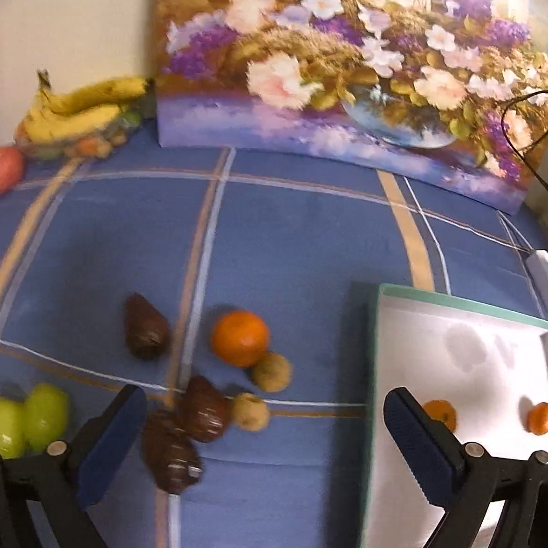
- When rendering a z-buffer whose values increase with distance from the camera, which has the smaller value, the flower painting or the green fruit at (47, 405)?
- the green fruit
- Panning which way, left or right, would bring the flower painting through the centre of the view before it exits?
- right
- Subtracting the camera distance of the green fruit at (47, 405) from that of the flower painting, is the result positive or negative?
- positive
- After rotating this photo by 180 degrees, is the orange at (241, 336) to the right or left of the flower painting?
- right
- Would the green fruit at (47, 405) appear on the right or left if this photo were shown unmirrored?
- left
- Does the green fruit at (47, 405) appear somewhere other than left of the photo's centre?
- no
